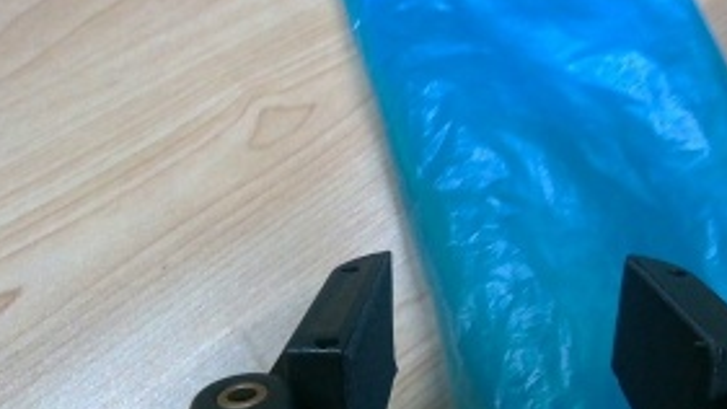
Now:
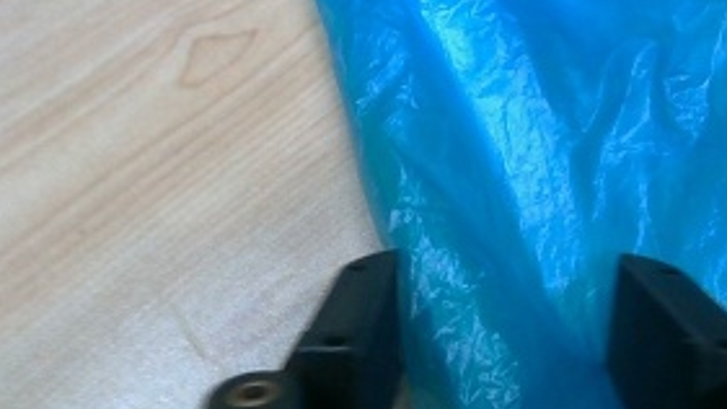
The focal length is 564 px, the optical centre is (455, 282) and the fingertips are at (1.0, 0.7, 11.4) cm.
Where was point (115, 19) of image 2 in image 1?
[193, 88]
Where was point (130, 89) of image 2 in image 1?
[207, 147]
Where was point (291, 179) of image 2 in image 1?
[347, 230]
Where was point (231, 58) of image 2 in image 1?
[294, 126]
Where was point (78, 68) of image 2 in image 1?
[161, 127]
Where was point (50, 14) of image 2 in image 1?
[137, 80]
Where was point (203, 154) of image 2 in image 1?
[270, 205]
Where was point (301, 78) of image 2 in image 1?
[354, 146]
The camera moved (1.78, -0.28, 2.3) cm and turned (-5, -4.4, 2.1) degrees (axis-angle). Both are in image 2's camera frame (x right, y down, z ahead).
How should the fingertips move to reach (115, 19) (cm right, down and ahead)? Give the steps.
Match in image 1: (193, 88)
Lens distortion: small
With the camera's turn undone = (193, 88) rotated by (5, 4.4, -2.1) degrees = (229, 48)
Parallax in x = 229 - 115 = 114 px
Pixels from centre = 229 - 455 = -226 px
Depth = (focal length · move right - pixels from centre · move ahead) / parallax = (564 · 1.78 - (-226) · 2.3) / 114 = (1003.92 - (-519.8)) / 114 = 1523.72 / 114 = 13.4 cm
Right of the camera = (x - centre x) · depth / focal length = (115 - 455) · 13.4 / 564 = -8.1 cm
Down from the camera = (y - centre y) · depth / focal length = (19 - 282) · 13.4 / 564 = -6.2 cm
From the fingertips = (right, down, depth) - fingertips = (-8.1, -6.2, 13.4) - (1.0, 0.7, 11.4) = (-9.1, -6.9, 2.0) cm
Would the fingertips close on that exact spot? no
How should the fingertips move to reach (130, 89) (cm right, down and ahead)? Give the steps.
Match in image 1: (207, 147)
Lens distortion: small
With the camera's turn undone = (207, 147) rotated by (5, 4.4, -2.1) degrees = (246, 107)
Parallax in x = 246 - 130 = 116 px
Pixels from centre = 246 - 455 = -209 px
Depth = (focal length · move right - pixels from centre · move ahead) / parallax = (564 · 1.78 - (-209) · 2.3) / 116 = (1003.92 - (-480.7)) / 116 = 1484.62 / 116 = 12.8 cm
Right of the camera = (x - centre x) · depth / focal length = (130 - 455) · 12.8 / 564 = -7.4 cm
Down from the camera = (y - centre y) · depth / focal length = (89 - 282) · 12.8 / 564 = -4.4 cm
From the fingertips = (right, down, depth) - fingertips = (-7.4, -4.4, 12.8) - (1.0, 0.7, 11.4) = (-8.4, -5.1, 1.4) cm
Would the fingertips close on that exact spot? no
